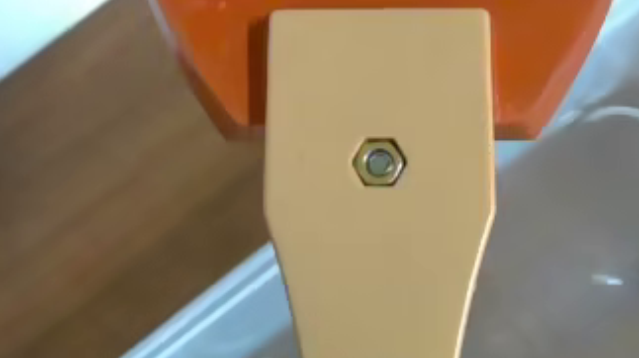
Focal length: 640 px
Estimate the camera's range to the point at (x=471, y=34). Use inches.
3.4in
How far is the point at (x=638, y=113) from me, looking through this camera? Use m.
0.336m
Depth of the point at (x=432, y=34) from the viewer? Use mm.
87mm
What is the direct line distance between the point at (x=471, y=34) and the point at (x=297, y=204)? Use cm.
3.3cm
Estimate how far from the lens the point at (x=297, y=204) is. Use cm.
8.6cm
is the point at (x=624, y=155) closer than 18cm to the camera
no
